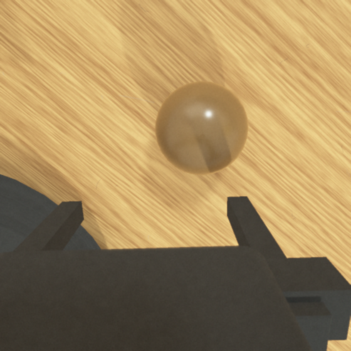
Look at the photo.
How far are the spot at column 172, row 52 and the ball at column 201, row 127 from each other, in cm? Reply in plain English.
7 centimeters or so.
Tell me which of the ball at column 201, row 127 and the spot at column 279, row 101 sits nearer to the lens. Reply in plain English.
The ball at column 201, row 127 is closer to the camera.
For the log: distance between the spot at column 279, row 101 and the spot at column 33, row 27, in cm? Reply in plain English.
Best guess: 17 centimeters.
